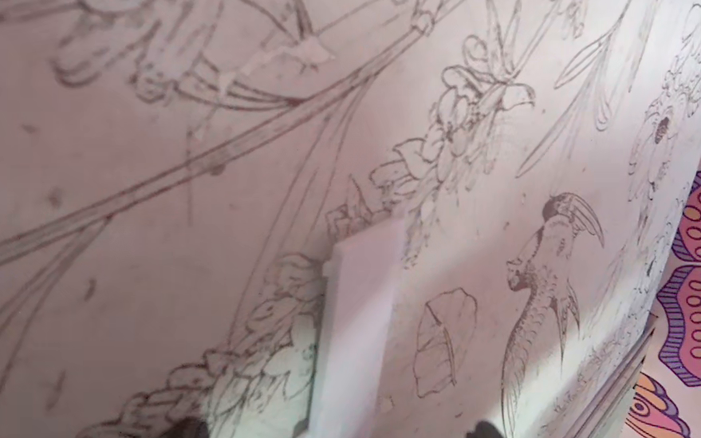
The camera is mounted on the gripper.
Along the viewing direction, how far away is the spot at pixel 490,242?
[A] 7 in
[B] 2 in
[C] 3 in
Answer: A
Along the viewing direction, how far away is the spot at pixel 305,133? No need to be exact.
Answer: 4 in
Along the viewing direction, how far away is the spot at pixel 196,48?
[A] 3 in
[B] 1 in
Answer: A
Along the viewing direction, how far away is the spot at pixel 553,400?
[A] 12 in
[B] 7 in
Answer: A
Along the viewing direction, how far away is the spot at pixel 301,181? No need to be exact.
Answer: 4 in
